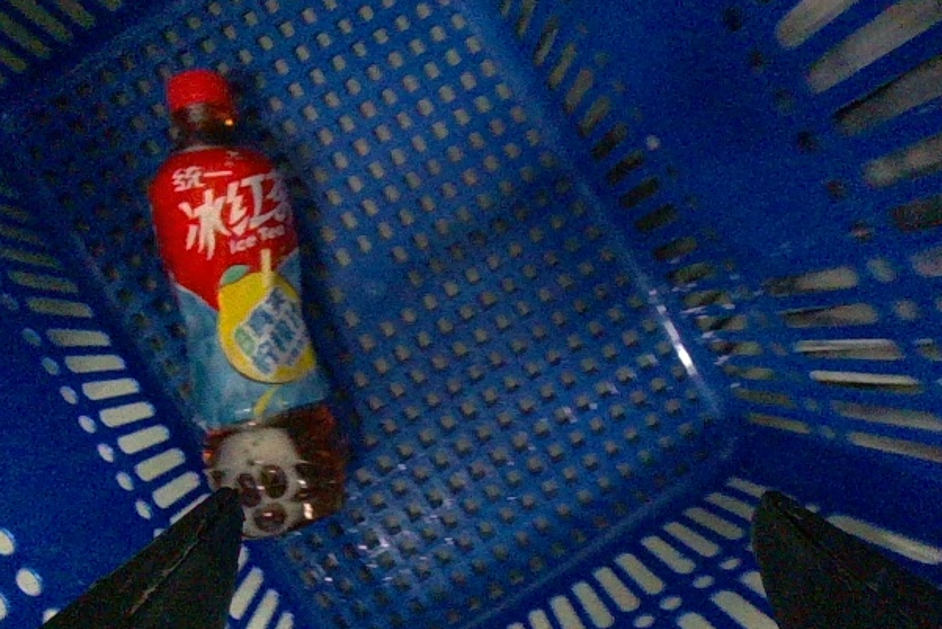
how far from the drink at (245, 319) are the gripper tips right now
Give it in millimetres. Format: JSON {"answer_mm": 207}
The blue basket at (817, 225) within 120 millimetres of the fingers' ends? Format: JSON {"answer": false}
